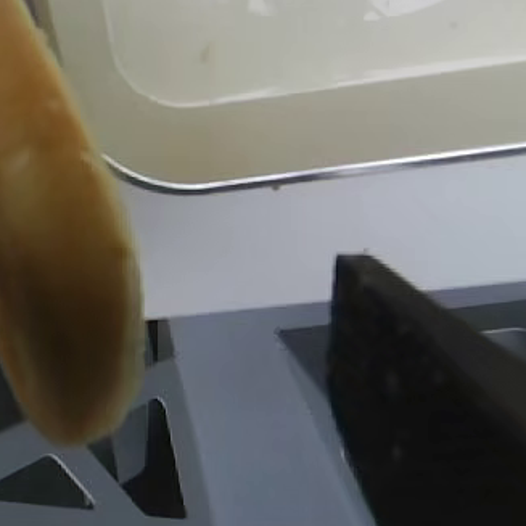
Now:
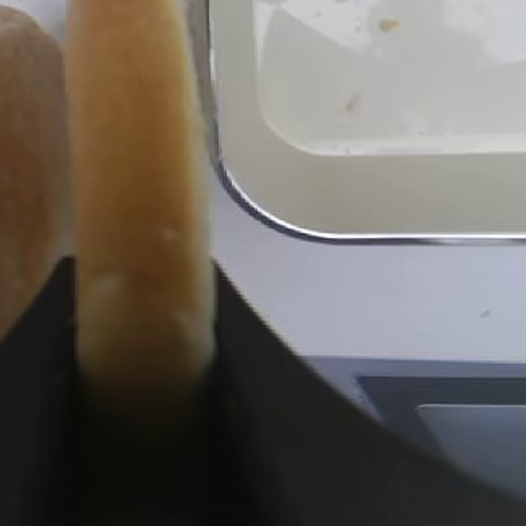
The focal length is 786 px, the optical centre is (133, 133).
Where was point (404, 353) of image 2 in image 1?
[294, 298]
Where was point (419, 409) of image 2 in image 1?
hidden
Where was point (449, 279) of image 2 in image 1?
[326, 219]
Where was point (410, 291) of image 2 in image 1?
[292, 237]
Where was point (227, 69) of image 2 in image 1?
[76, 29]
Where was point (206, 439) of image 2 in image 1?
on the gripper
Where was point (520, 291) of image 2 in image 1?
[395, 223]
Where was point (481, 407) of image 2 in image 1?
hidden
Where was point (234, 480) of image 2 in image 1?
on the gripper
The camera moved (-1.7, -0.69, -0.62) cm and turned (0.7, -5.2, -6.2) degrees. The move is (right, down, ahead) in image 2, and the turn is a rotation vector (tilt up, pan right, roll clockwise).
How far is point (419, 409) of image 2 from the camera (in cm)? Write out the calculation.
Same point in image 1: hidden, so can't triangulate
Estimated depth ~ 44.6 cm
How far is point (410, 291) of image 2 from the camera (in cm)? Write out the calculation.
Same point in image 1: (292, 237)
Lens distortion: small
Corrected for the turn = (292, 237) rotated by (-0.7, 5.2, 6.2) degrees = (355, 270)
Disparity in x = 355 - 410 = -55 px
Pixels from centre = 355 - 133 = 222 px
Depth = (focal length * move right - pixels from centre * move ahead) / disparity = (786 * (-1.7) - 222 * (-0.62)) / (-55) = (-1336.2 - (-137.64)) / (-55) = -1198.56 / (-55) = 21.8 cm
